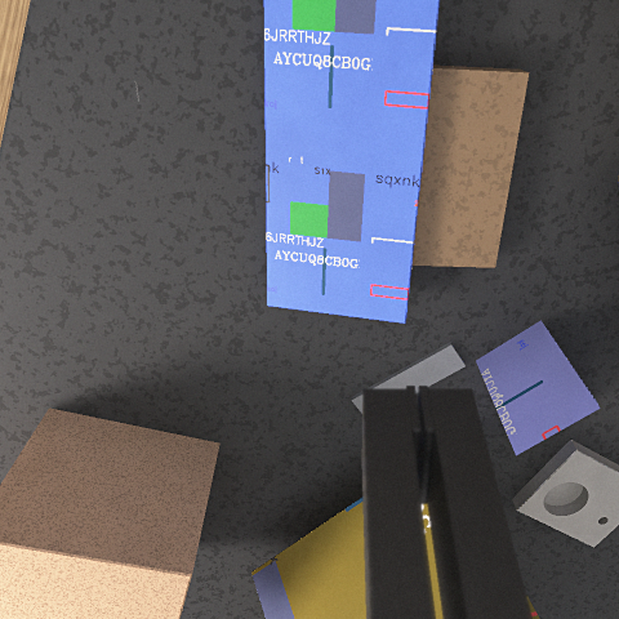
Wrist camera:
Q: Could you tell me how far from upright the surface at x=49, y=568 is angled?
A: 90°
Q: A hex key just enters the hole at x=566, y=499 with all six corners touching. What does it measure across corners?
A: 28 millimetres
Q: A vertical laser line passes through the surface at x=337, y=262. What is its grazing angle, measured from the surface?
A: 77°
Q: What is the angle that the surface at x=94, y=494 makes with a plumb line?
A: 0°
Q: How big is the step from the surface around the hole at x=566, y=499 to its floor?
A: 9 millimetres
